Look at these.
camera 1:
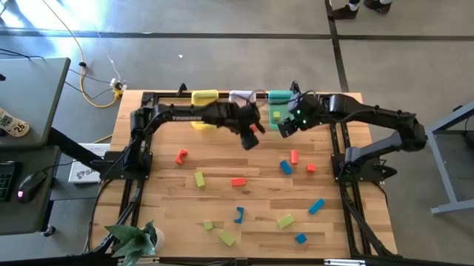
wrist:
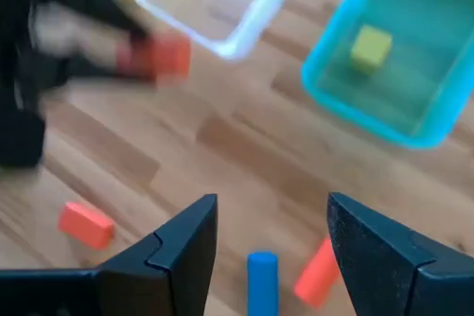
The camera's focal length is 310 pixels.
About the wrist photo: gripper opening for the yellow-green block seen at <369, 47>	3.3 cm
